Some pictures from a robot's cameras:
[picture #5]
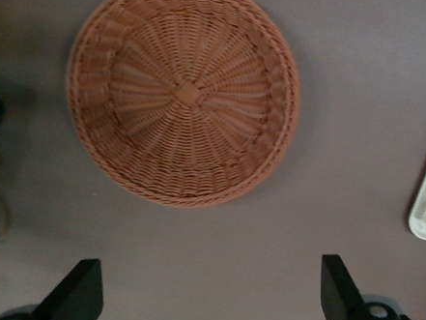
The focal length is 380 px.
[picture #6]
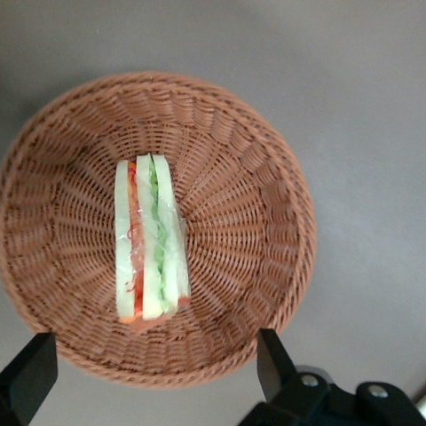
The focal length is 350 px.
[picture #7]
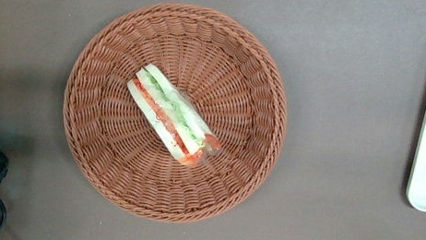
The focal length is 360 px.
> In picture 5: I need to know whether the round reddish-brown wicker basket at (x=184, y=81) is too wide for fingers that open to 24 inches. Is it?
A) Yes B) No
B
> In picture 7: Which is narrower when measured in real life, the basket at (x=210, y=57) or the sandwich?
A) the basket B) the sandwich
B
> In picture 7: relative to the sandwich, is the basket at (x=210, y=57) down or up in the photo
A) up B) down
A
